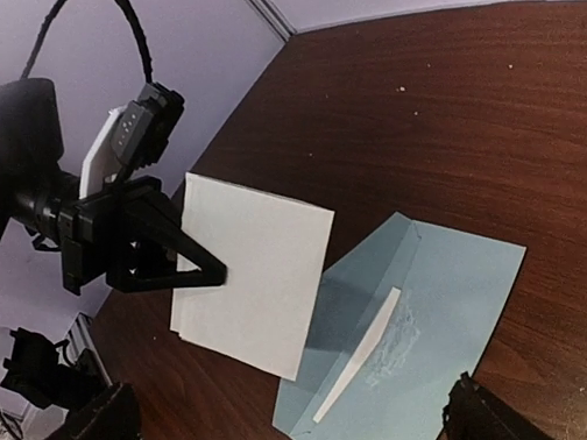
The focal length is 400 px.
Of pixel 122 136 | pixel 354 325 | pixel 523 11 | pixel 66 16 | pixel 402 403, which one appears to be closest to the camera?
pixel 122 136

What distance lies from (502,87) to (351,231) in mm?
222

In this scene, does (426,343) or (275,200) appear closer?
(275,200)

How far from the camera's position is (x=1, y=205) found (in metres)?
0.27

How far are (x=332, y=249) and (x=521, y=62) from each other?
0.956 ft

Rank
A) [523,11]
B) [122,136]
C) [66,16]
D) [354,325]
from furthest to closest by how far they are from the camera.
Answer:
1. [66,16]
2. [523,11]
3. [354,325]
4. [122,136]

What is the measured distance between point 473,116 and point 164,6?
0.58 meters

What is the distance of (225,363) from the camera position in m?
0.39

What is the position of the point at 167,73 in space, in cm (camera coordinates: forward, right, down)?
(66.8, -23.3, -26.7)

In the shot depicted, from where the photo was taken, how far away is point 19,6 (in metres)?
0.47

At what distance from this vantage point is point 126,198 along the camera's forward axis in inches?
9.85

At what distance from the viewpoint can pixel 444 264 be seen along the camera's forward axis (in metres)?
0.30

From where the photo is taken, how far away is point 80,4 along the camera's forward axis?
21.15 inches

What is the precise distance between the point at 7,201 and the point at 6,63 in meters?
0.39

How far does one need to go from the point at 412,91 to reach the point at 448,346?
0.31 meters

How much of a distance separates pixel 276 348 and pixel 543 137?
0.944ft

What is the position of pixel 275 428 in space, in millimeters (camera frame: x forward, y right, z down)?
(316, -15, 184)

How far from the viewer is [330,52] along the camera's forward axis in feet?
2.03

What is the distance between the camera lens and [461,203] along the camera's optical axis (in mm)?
327

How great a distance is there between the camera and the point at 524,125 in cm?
32.1

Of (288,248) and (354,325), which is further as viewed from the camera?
(354,325)

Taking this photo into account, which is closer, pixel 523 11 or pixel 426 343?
pixel 426 343

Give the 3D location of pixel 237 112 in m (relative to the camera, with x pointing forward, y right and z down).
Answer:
(0.701, -0.103, -0.197)
